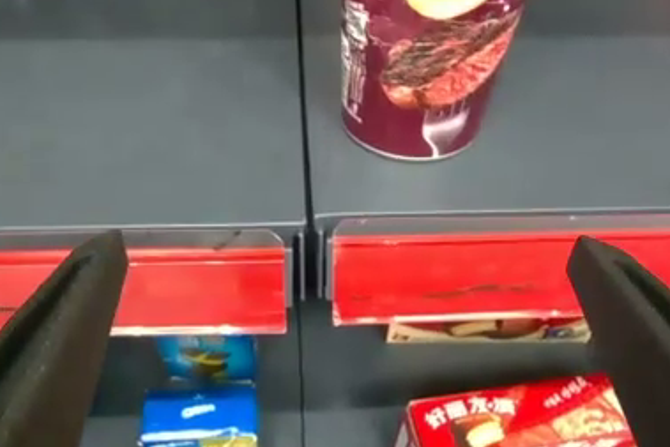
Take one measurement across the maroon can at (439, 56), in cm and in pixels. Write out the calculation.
Real size ~ 6.5 cm
Edge pixels: (340, 56), (504, 56)
Size in the image = 504 - 340 = 164 px
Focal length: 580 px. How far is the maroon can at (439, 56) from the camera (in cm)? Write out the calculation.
Depth = focal length * real size / size in the image = 580 * 6.5 / 164 = 23.0 cm
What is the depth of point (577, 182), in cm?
24.6
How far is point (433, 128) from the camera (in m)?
0.24
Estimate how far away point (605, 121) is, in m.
0.27
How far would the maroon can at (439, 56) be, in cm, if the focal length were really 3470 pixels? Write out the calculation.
Depth = focal length * real size / size in the image = 3470 * 6.5 / 164 = 137.5 cm
